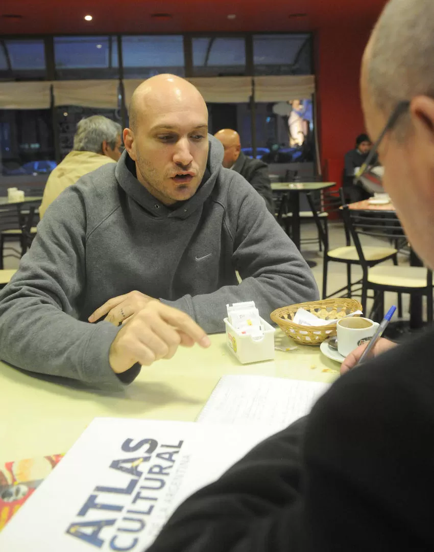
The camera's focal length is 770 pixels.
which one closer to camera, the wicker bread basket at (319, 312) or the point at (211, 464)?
Between the wicker bread basket at (319, 312) and the point at (211, 464), the lens is nearest to the point at (211, 464).
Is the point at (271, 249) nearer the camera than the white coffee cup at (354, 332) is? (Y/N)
N
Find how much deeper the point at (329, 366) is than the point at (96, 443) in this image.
The point at (329, 366) is farther from the camera than the point at (96, 443) by 0.24 m.
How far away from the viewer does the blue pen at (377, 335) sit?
The distance between the lens and the blue pen at (377, 335) is 1.22 m.
